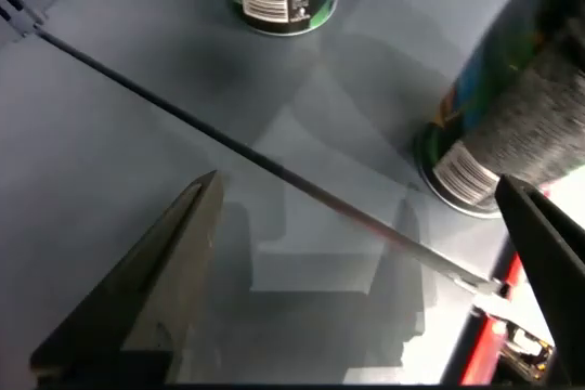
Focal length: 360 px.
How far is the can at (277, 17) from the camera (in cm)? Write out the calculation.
Real span ≈ 5.1 cm
Edge pixels: (242, 17), (328, 17)
Apparent span = 328 − 242 = 86 px
Depth = focal length × real span / apparent span = 360 × 5.1 / 86 = 21.3 cm
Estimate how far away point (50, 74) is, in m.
0.199
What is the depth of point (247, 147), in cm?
19.3
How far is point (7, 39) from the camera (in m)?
0.203
